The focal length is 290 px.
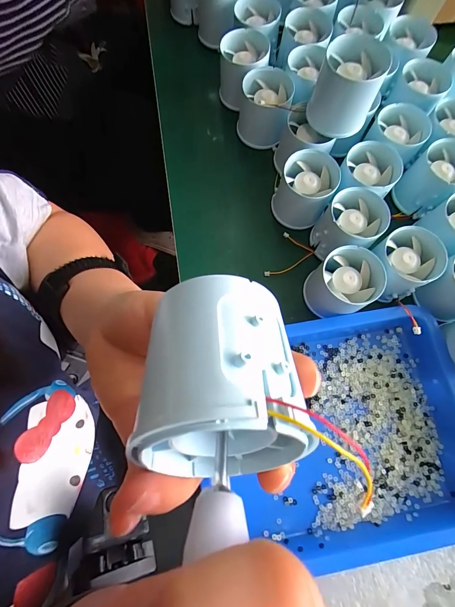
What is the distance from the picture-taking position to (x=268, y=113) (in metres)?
0.290

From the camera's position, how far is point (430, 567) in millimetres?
207

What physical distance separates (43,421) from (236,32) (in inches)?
15.74

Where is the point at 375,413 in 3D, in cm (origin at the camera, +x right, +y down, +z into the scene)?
(12.7, 9.5, 25.2)

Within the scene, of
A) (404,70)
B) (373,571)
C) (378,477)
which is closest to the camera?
(373,571)

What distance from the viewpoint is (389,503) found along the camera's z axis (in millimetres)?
234

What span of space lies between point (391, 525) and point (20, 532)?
250mm

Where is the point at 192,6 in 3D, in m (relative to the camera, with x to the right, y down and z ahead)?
(-0.045, -0.386, 0.381)

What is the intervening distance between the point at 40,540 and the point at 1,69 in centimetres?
42.1

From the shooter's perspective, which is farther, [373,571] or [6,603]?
[373,571]

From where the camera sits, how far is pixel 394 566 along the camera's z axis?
0.676 feet

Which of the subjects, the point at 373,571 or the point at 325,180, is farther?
the point at 325,180

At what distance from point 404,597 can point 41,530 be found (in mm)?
240

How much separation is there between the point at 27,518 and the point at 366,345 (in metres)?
0.273

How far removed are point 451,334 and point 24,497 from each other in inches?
12.97

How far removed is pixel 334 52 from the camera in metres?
0.244

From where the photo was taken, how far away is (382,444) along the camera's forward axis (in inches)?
9.66

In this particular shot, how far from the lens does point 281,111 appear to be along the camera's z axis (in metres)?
0.282

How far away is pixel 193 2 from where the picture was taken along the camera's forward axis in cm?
37.2

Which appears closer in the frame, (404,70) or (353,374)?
(353,374)

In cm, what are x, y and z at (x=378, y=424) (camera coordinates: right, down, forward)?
(12.8, 10.3, 25.0)

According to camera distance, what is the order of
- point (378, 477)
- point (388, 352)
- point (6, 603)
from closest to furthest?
point (6, 603) → point (378, 477) → point (388, 352)

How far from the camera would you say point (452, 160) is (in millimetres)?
286
